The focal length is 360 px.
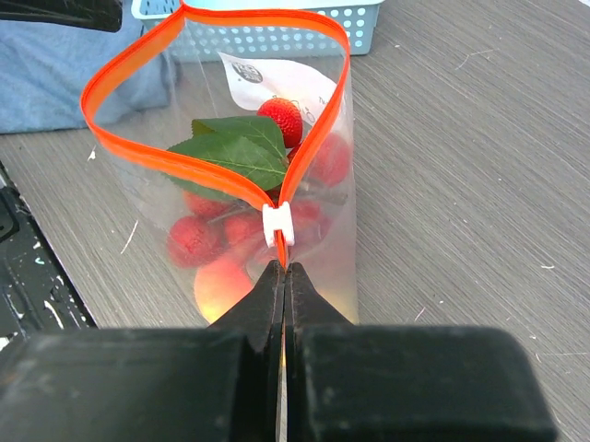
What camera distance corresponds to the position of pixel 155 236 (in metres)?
0.41

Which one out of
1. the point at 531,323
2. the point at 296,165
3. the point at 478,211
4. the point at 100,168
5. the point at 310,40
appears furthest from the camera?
the point at 100,168

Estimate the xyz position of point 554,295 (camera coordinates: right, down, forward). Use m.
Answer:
(0.257, 0.068, 0.348)

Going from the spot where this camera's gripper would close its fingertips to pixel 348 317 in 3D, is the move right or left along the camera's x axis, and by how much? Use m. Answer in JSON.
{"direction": "right", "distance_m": 0.059}

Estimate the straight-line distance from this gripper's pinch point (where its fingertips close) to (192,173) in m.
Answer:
0.06

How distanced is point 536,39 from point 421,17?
143 millimetres

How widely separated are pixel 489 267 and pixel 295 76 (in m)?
0.27

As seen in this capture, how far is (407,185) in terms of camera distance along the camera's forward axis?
1.316ft

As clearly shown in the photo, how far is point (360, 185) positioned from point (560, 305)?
0.743 feet

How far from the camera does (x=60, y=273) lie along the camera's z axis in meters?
0.41

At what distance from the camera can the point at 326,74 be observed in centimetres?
22.9

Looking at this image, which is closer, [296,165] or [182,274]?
[296,165]

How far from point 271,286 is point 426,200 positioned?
324 millimetres

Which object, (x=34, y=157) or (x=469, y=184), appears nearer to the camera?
(x=469, y=184)

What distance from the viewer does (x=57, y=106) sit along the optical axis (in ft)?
1.54

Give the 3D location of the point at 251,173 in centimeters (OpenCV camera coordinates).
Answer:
(-2.1, -2.8, 19.8)

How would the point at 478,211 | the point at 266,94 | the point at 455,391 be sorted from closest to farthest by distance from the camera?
1. the point at 455,391
2. the point at 266,94
3. the point at 478,211

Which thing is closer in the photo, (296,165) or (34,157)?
(296,165)

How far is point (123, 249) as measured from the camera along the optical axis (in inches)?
16.22

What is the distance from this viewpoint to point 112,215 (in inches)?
16.83

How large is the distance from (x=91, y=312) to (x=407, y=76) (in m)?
0.46

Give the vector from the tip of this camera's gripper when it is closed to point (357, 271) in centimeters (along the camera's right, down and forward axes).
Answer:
(7.2, 3.0, 22.7)

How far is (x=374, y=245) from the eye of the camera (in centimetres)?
38.3

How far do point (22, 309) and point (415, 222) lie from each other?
0.44 meters

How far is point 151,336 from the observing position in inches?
1.35

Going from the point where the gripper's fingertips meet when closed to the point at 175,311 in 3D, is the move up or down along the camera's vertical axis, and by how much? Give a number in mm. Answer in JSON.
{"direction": "down", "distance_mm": 74}

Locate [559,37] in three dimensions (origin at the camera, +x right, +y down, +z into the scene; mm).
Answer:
(334, -233, 445)
